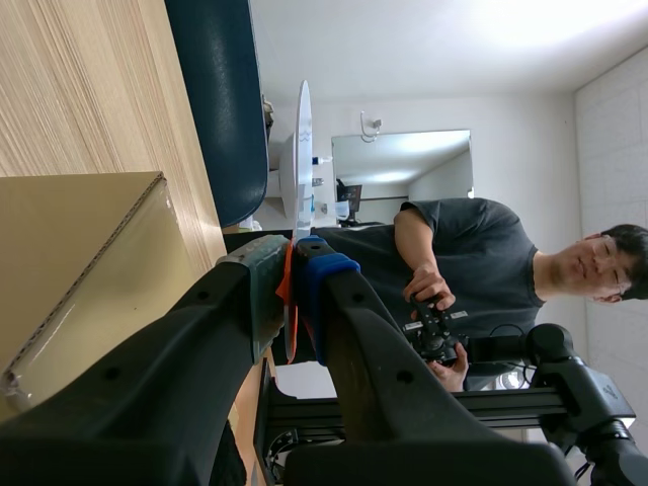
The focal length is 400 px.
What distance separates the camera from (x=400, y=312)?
97.9 cm

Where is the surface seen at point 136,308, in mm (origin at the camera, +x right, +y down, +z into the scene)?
(-65, 23, 132)

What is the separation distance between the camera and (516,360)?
0.996 metres

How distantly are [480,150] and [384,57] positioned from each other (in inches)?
40.25

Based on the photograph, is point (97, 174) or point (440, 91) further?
point (440, 91)

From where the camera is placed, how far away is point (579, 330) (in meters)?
2.685

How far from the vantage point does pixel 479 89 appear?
259.1 cm

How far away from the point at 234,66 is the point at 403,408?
1.835ft

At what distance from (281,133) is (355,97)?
1.835ft

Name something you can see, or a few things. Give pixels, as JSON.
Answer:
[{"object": "black controller", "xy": [436, 328]}]

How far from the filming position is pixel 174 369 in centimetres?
6.9

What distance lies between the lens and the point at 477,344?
40.11 inches

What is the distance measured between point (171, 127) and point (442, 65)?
2162 mm

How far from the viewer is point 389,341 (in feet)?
0.249

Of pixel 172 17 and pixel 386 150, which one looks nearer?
pixel 172 17

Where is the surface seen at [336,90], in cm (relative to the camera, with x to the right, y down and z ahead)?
(4.2, -97.1, 255.7)

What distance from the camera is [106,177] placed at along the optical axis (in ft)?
0.501

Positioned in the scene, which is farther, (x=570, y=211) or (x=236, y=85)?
(x=570, y=211)
